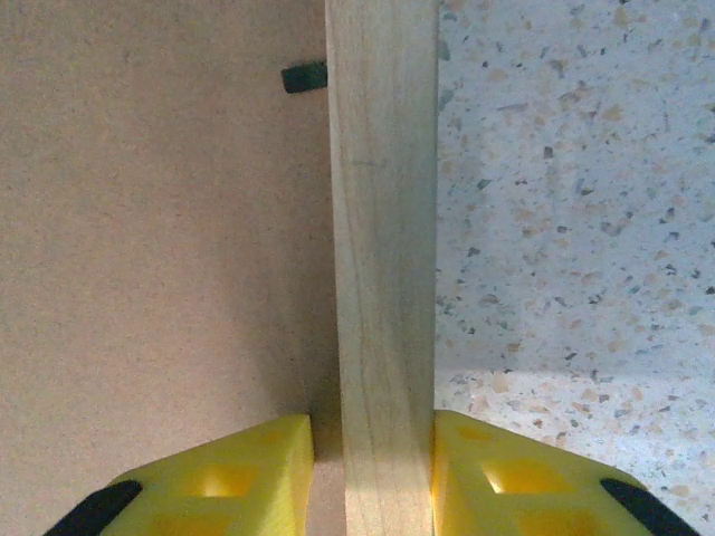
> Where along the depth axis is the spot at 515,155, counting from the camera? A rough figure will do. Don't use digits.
Nine centimetres
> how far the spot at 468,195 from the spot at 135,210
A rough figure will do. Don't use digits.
Eight centimetres
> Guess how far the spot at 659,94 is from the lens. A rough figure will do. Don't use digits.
Nine centimetres
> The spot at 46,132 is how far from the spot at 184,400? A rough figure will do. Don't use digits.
Seven centimetres
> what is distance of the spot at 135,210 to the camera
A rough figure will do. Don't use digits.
Eleven centimetres
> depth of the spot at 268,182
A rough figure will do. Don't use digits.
Ten centimetres
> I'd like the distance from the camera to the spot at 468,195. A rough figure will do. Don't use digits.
Ten centimetres
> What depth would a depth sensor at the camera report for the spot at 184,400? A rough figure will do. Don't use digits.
Eleven centimetres
